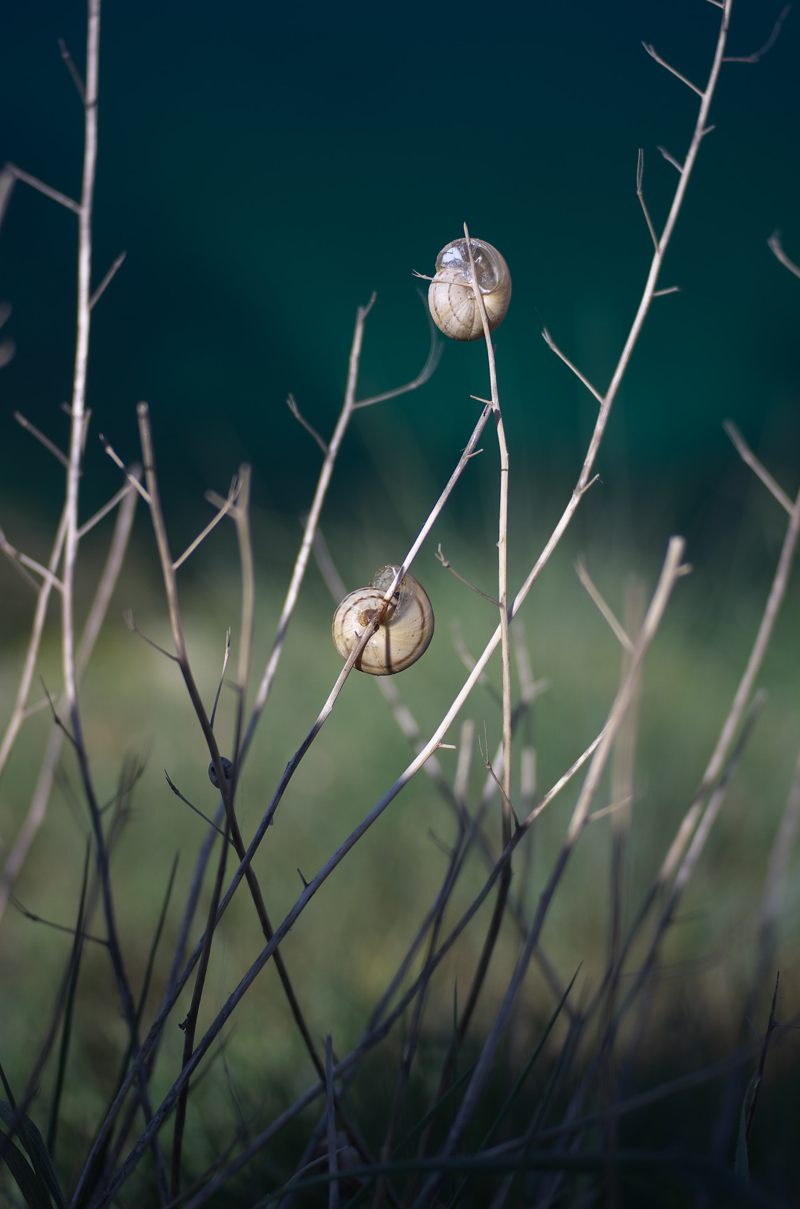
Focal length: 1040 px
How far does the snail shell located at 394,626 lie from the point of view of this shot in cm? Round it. 15
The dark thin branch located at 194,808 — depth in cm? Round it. 13
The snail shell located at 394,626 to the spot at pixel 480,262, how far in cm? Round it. 6
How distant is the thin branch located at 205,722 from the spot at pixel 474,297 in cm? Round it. 7
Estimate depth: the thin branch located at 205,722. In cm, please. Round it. 14
